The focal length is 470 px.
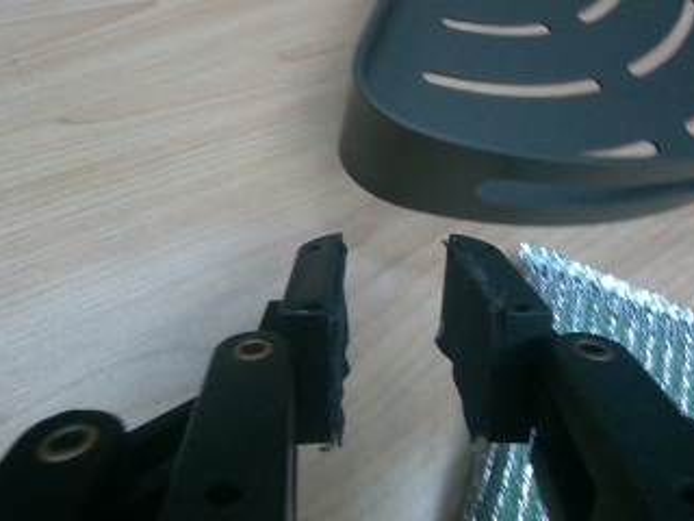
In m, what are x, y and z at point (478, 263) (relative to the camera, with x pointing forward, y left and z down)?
(0.092, -0.026, 0.001)

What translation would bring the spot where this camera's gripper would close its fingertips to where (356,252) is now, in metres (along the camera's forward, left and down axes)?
(0.053, 0.007, -0.010)

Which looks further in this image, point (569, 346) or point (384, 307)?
point (384, 307)

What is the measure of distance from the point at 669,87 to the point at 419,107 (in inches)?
5.05

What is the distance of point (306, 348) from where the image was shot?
7.7 cm

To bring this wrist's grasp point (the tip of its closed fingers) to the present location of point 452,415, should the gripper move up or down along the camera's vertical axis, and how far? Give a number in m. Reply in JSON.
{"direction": "down", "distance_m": 0.041}

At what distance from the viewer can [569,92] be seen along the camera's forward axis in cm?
21.4

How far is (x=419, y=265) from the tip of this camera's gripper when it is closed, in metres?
0.06

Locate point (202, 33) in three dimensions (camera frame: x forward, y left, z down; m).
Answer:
(0.204, 0.063, -0.099)

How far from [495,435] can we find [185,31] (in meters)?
0.20

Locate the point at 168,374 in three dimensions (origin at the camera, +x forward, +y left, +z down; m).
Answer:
(0.141, 0.054, 0.034)

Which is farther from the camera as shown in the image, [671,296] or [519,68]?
[519,68]

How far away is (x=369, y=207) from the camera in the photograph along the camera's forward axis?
0.18 m

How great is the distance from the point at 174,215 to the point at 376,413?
0.312 ft

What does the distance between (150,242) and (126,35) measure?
10.0 cm

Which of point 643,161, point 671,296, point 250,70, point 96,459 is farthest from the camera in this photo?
point 250,70

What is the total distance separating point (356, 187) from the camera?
0.18 m

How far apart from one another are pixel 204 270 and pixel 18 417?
66 millimetres

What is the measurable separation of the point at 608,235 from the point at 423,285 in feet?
0.26

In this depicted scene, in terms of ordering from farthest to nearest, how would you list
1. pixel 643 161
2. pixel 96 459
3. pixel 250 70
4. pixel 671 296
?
pixel 250 70 > pixel 671 296 > pixel 643 161 > pixel 96 459

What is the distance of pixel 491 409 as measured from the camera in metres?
0.08

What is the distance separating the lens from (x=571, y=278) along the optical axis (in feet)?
0.55

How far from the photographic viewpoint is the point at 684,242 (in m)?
0.19

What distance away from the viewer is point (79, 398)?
0.14 metres

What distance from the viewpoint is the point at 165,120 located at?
7.16 inches

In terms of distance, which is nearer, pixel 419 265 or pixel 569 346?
pixel 569 346

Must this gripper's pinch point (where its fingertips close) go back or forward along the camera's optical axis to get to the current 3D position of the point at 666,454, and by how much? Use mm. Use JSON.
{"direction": "back", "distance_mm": 61}
